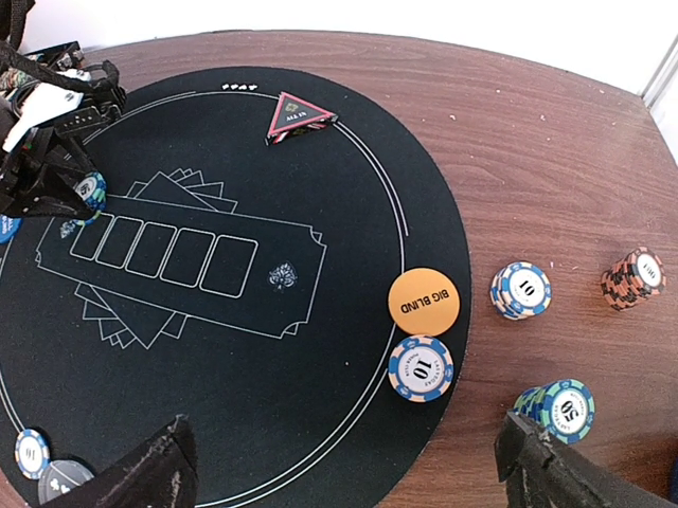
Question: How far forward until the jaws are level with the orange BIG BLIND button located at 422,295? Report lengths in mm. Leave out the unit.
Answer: 142

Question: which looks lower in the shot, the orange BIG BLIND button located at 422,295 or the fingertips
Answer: the fingertips

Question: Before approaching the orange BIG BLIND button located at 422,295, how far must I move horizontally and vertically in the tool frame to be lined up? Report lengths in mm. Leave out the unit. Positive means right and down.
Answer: [50, 35]

